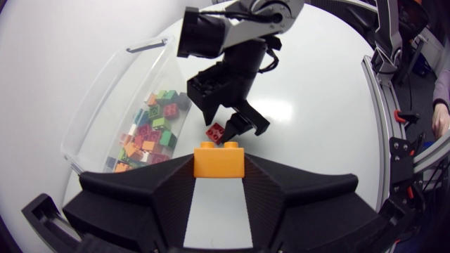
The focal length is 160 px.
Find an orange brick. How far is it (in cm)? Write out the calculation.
Location: (219, 156)
Endpoints: (219, 147), (219, 178)
Span in pixels = 178 − 147 = 31 px
True span ≈ 1.9 cm
Depth = focal length × true span ÷ span in pixels = 160 × 1.9 ÷ 31 = 9.8 cm
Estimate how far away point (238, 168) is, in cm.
9.3
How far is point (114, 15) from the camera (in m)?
0.458
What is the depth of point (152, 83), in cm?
21.9
